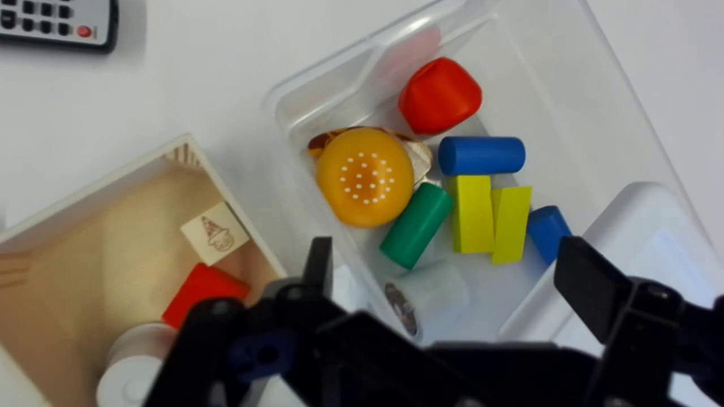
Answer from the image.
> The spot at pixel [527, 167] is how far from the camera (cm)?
The spot at pixel [527, 167] sits about 35.3cm away.
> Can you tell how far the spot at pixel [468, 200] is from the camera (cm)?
Estimated at 32.0cm.
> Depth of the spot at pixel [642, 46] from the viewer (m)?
The depth is 0.408m.
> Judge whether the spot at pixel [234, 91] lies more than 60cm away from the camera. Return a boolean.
false
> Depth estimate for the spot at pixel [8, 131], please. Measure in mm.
Around 256mm.
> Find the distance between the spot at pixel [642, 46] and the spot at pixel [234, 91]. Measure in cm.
Around 38.9cm, point to point.
